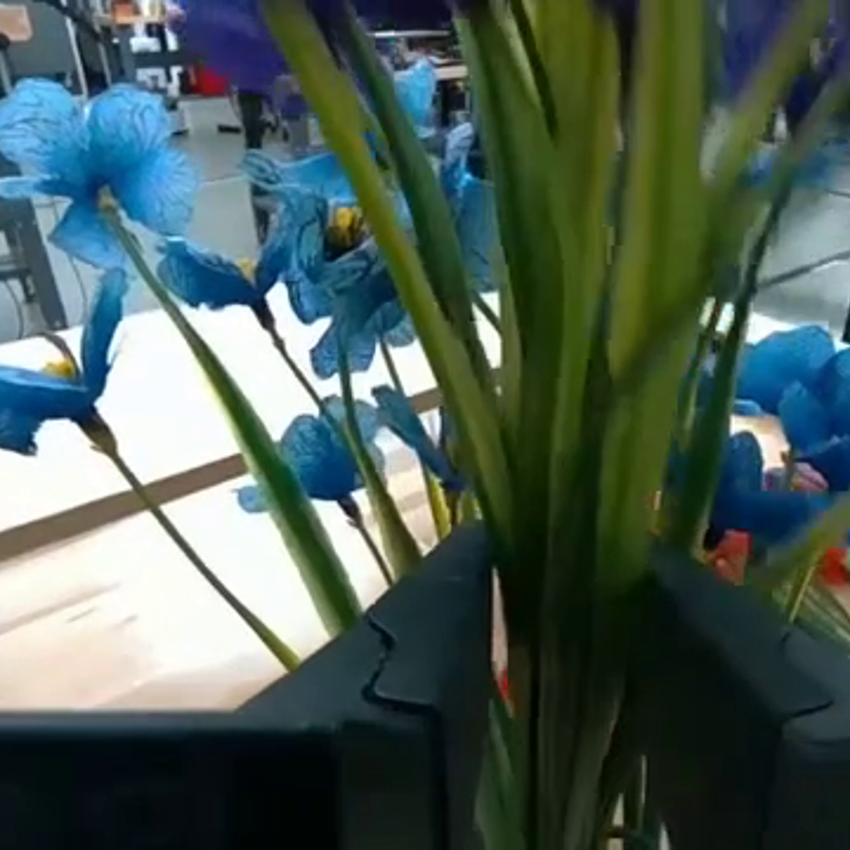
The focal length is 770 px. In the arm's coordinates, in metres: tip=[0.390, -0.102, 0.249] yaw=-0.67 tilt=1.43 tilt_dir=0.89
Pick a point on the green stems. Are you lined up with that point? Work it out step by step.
Green stems: pixel (574, 404)
Where the gripper would land, going straight down: (564, 564)
Offset right in the image: about -0.001 m
Offset up in the image: about -0.005 m (measured parallel to the ground, though from here the point appears above the landing spot)
Image right, in the arm's axes = (cos(yaw), sin(yaw)) = (cos(-0.67), sin(-0.67)) = (0.784, -0.621)
Image up, in the arm's axes = (-sin(yaw), cos(yaw)) = (0.621, 0.784)
Move = offset right * image right + offset up * image up = -0.001 * (0.784, -0.621) + (-0.005) * (0.621, 0.784) = (-0.004, -0.003) m
Goal = tip + move = (0.390, -0.102) + (-0.004, -0.003) = (0.386, -0.105) m
Distance to move = sqrt((-0.004)^2 + (-0.003)^2) = 0.005 m
Lined up (within 0.02 m)? 0.005 < 0.02, so yes
